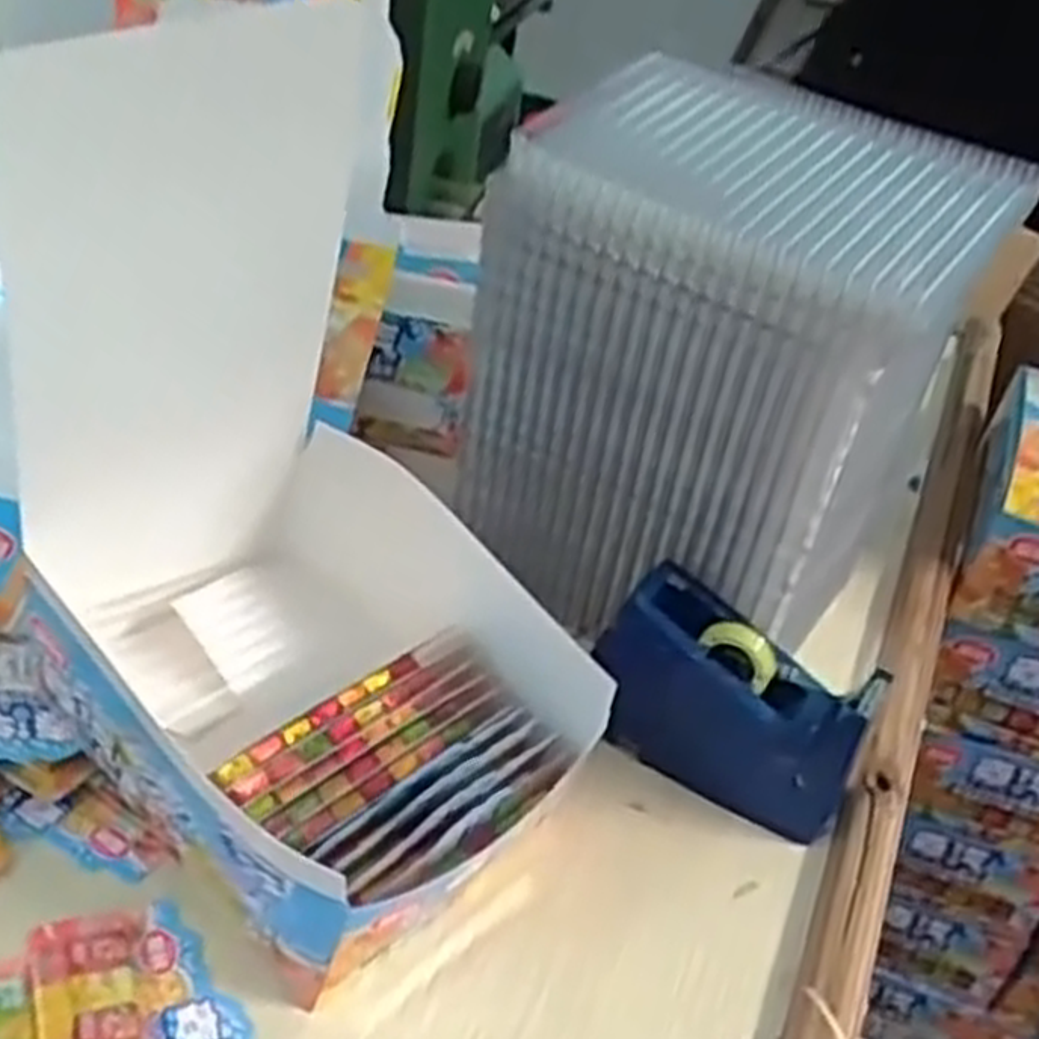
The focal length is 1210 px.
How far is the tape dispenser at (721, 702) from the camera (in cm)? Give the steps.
Edges: (598, 637), (853, 769)
True size ≈ 14.1 cm
Size in the image = √((853 − 598)² + (769 − 637)²) = 287 px
Depth = focal length × true size / size in the image = 1210 × 14.1 / 287 = 59.4 cm
